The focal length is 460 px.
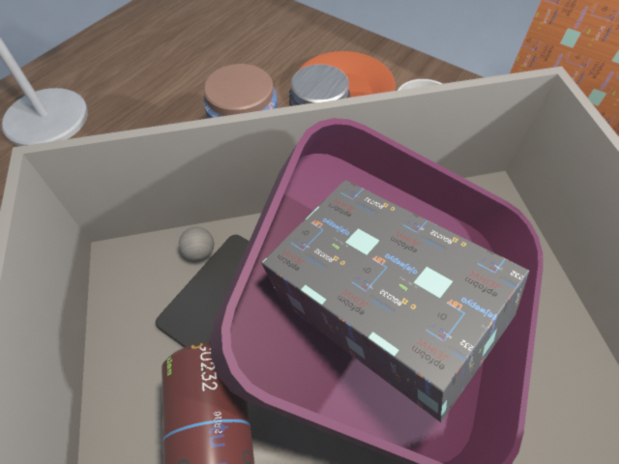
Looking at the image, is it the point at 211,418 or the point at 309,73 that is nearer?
the point at 211,418

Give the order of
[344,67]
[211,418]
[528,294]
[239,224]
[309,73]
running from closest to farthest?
[211,418] → [528,294] → [309,73] → [239,224] → [344,67]

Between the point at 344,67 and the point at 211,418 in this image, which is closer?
the point at 211,418

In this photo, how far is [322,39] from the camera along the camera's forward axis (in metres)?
0.833

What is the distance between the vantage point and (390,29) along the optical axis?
2.229 m

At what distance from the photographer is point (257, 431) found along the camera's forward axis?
46.7 centimetres

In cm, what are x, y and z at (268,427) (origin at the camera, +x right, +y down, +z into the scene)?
(-4.2, 20.1, 46.9)

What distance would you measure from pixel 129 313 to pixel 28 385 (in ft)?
0.508

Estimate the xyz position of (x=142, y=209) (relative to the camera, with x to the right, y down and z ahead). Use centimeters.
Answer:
(-20.5, -2.8, 56.0)

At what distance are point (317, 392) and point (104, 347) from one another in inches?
10.27

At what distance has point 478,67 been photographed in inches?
81.44

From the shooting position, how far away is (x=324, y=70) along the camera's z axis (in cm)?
55.9

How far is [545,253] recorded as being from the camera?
1.903 feet

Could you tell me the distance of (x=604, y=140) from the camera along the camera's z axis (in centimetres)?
46.5

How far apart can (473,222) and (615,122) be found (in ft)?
0.945

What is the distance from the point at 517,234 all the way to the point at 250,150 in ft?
1.011

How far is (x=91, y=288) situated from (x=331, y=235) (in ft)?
1.123

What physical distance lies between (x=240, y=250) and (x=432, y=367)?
0.333 meters

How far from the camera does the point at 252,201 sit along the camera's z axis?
0.593 m

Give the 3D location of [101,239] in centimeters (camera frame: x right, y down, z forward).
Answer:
(-27.1, 0.9, 59.2)

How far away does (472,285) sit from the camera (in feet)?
1.063

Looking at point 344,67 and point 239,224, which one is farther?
point 344,67

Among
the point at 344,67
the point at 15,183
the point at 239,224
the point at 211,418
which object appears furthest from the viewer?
the point at 344,67
